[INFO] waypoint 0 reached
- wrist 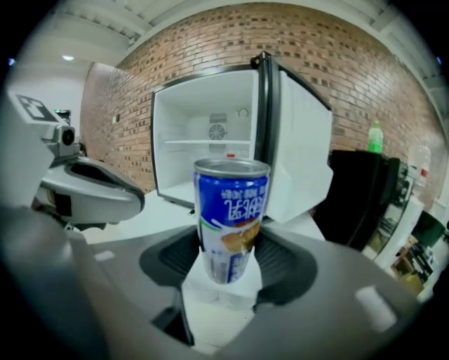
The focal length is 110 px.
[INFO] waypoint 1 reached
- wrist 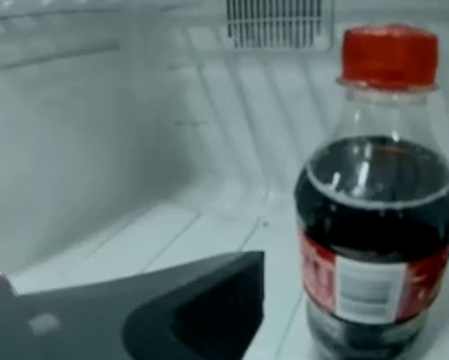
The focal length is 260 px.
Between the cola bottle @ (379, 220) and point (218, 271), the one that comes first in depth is the cola bottle @ (379, 220).
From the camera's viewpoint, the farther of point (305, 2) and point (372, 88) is point (305, 2).
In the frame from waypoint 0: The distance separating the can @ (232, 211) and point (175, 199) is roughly 41.4 cm.
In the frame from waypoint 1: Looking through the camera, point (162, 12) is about 25.2 cm away.
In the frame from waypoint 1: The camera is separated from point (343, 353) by 10.1 cm.
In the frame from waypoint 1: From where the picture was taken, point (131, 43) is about 28.1 cm away.
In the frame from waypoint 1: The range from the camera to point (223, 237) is 24.1 cm.
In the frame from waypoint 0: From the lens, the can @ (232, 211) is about 5.9 cm away.
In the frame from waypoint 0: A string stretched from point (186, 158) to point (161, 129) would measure 20.8 cm.
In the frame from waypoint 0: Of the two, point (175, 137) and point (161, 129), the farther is point (175, 137).
